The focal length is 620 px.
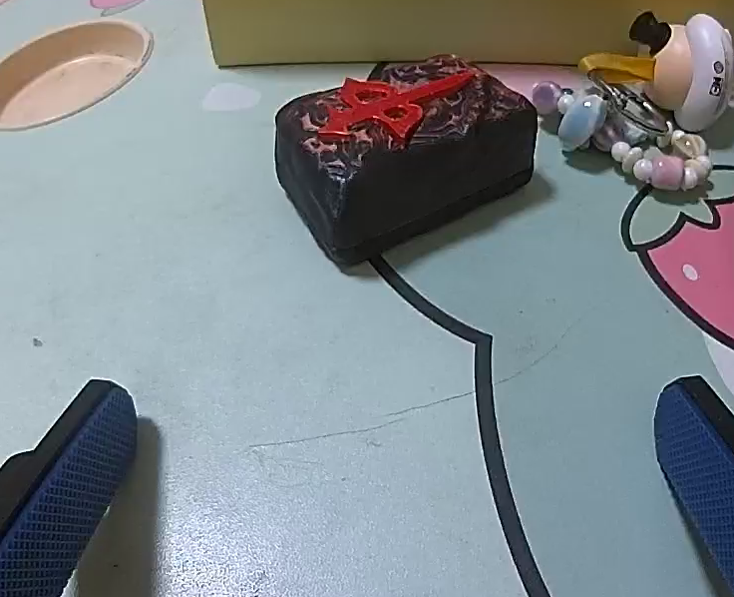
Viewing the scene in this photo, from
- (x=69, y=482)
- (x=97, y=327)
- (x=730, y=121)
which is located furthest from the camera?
(x=730, y=121)

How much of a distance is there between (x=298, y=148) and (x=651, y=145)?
99 mm

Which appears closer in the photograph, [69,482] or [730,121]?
[69,482]

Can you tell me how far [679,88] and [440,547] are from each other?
0.455 feet

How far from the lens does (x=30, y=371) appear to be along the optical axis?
127 millimetres

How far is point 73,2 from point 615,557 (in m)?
0.308

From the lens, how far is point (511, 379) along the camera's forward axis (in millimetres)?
123

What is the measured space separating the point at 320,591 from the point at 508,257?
86mm

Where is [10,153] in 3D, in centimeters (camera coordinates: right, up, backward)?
(-12.1, 4.4, -17.7)

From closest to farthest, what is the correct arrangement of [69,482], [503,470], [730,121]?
[69,482], [503,470], [730,121]

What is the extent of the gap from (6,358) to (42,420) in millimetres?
22

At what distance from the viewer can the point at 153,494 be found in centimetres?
11.0

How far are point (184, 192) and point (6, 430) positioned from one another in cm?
8.0

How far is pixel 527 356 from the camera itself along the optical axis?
0.413 ft

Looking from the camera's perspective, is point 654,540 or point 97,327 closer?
point 654,540

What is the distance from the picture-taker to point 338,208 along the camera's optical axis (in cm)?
12.7

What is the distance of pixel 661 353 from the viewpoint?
12.3 cm

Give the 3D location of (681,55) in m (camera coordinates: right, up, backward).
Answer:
(0.091, 0.068, -0.150)

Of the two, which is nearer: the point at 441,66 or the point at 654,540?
the point at 654,540

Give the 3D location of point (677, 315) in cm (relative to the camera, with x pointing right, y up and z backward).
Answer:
(7.1, -0.6, -12.9)

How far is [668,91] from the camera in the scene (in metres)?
0.156

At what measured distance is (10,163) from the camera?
174 millimetres

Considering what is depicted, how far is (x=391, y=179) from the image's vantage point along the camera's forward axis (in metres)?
0.129
